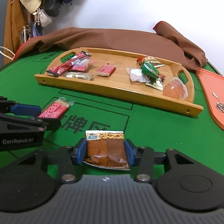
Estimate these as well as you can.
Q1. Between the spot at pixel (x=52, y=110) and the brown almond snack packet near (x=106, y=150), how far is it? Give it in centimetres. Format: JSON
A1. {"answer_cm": 12.6}

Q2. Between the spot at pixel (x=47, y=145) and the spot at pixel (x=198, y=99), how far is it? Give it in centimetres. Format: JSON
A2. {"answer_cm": 34.4}

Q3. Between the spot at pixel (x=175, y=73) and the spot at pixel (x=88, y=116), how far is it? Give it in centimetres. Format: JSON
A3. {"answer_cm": 28.2}

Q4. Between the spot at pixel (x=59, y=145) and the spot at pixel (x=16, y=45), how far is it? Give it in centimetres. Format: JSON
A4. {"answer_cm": 108.9}

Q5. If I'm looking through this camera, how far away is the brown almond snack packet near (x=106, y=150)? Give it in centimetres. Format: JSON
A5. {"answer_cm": 13.2}

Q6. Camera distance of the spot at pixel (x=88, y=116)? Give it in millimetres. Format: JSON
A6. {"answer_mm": 211}

